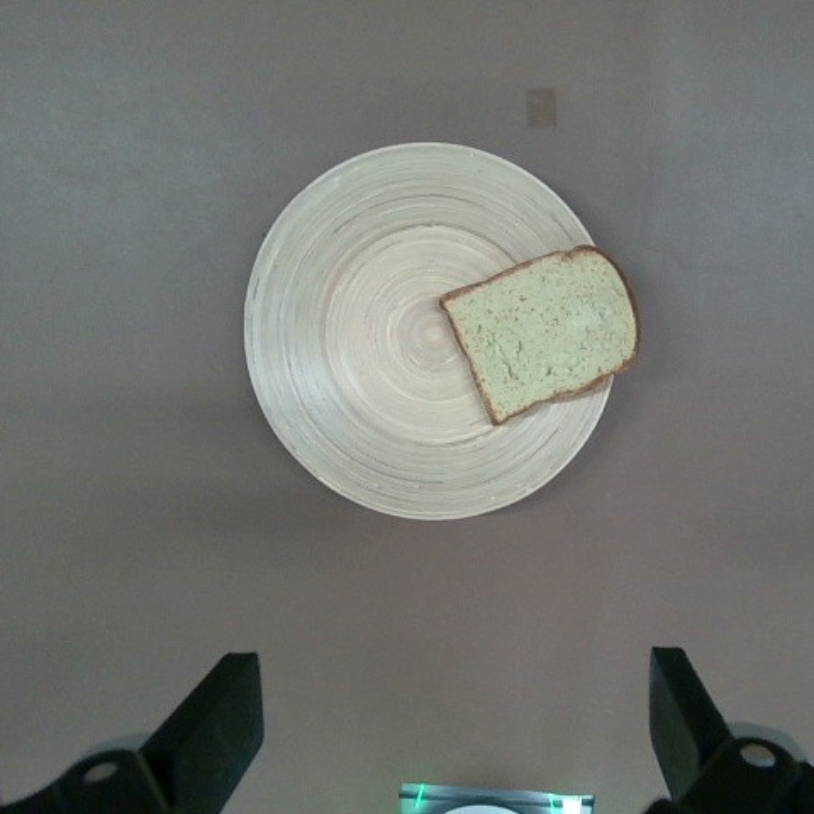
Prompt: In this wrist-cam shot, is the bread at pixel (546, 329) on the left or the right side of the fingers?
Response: right

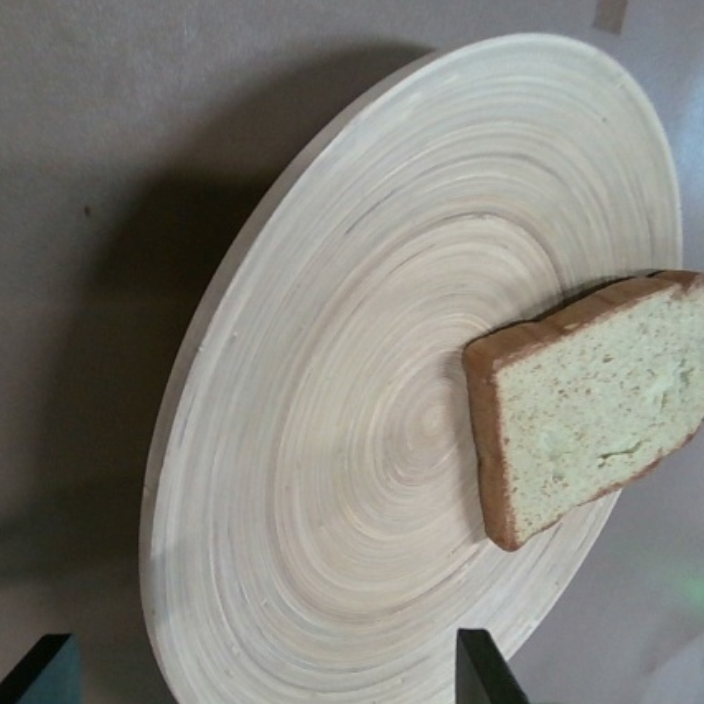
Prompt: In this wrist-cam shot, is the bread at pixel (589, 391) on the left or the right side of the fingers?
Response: right

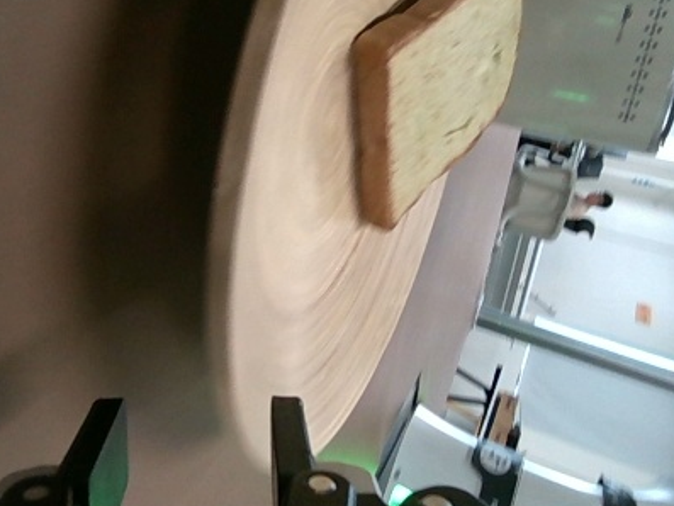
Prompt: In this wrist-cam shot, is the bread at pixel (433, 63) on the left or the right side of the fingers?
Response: right

